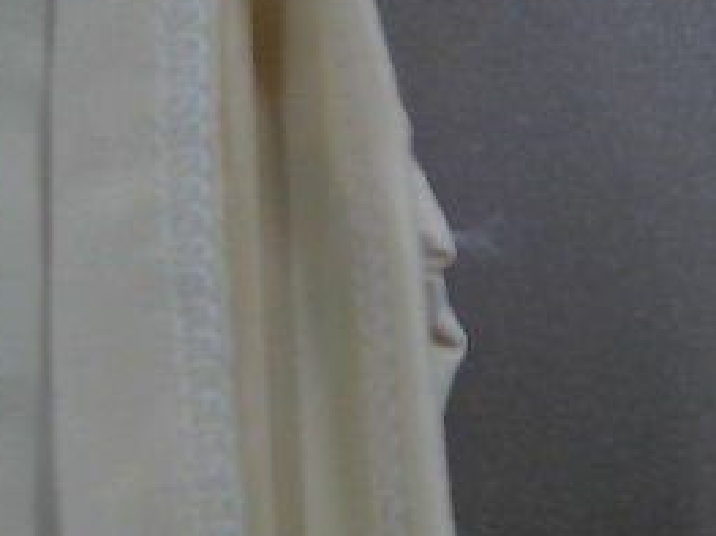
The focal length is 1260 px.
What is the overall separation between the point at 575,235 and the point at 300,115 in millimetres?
39

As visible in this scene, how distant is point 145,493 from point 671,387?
66 mm

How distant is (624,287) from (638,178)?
1.5 cm

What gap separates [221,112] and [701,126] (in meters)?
0.06

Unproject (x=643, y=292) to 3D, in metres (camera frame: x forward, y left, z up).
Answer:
(0.161, -0.037, -0.003)

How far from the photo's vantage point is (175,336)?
153 millimetres

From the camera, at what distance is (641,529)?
6.12 inches

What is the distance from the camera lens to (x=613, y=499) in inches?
6.15

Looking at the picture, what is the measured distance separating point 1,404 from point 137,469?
1.9 cm

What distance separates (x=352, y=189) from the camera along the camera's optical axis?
0.15 m

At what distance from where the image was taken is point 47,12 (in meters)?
0.16

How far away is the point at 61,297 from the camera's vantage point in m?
0.16

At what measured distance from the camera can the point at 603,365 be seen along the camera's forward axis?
15.9 centimetres

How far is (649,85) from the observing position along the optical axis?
167 mm

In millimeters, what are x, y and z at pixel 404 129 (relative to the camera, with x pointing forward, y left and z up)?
(154, -6, 17)

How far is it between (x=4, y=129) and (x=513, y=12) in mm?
68

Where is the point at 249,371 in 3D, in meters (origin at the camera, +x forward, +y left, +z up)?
(0.153, 0.013, -0.012)

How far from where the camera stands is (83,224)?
15.6 cm
